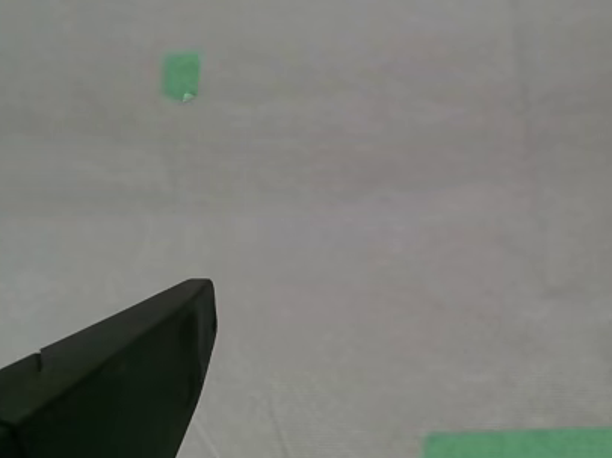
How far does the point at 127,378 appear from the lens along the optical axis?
8.1cm

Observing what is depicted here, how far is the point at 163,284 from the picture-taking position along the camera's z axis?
0.934 feet

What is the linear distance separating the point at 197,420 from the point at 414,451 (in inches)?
3.76

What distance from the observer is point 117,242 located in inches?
11.50

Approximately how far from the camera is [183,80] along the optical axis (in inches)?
12.13

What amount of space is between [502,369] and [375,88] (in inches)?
5.85

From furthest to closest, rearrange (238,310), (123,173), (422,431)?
1. (123,173)
2. (238,310)
3. (422,431)

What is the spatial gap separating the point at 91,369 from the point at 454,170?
233 millimetres

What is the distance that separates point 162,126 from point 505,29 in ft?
0.598

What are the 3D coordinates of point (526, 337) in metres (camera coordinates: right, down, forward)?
(0.100, 0.049, 0.259)

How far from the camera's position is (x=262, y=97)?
30.1 centimetres

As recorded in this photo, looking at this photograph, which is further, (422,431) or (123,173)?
(123,173)

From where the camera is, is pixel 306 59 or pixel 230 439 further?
pixel 306 59

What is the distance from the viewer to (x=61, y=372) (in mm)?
73

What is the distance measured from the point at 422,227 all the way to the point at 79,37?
0.670 feet

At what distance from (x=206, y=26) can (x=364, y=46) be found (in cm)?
8.4

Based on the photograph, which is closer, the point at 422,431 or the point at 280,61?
the point at 422,431

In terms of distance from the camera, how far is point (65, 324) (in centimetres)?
28.5

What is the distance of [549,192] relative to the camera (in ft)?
0.896

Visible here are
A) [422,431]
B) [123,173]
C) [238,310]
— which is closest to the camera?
[422,431]

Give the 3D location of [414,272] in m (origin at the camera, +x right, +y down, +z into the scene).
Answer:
(0.051, 0.020, 0.272)

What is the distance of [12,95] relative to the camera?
1.040 ft

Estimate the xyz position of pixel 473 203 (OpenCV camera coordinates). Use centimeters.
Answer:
(8.0, -1.2, 27.6)
